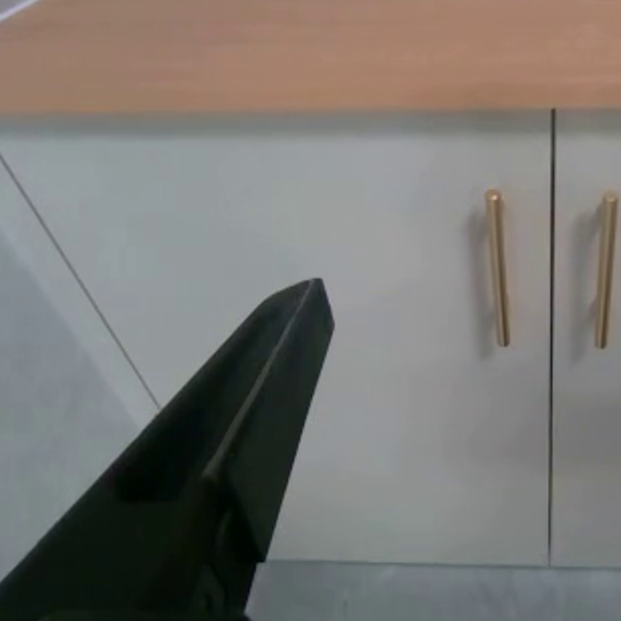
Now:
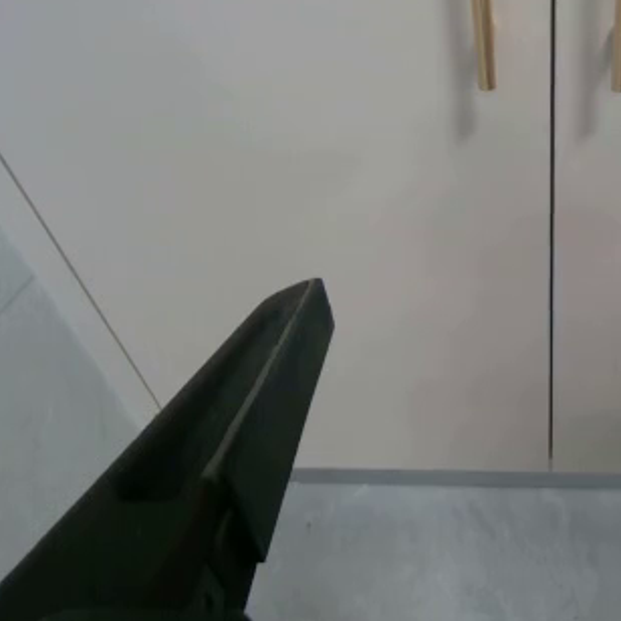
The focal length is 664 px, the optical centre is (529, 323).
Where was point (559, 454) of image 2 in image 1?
[557, 544]
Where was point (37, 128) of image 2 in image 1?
[162, 346]
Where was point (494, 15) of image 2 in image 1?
[509, 291]
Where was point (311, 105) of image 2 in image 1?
[371, 338]
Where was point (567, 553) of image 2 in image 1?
out of view
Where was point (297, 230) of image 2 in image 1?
[353, 408]
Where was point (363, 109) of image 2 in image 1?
[410, 341]
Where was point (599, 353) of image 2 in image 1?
[588, 486]
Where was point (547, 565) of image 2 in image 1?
out of view
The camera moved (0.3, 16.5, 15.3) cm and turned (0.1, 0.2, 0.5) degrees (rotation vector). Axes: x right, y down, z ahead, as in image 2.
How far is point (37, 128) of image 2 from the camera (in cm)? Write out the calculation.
Same point in image 1: (162, 346)
Lens distortion: too large to triangulate
Estimated depth ~ 46.6 cm
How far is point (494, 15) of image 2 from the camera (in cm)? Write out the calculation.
Same point in image 1: (509, 291)
Lens distortion: small
With the camera's turn undone = (509, 291) rotated by (-0.1, -0.2, -0.5) degrees = (506, 292)
Disparity in y = 292 - 15 = 277 px
Pixels from centre = 292 - 323 = -31 px
Depth = (focal length * move down - pixels from centre * move ahead) / disparity = (664 * 16.5 - (-31) * 15.3) / 277 = (10956 - (-474.3)) / 277 = 11430.3 / 277 = 41.3 cm
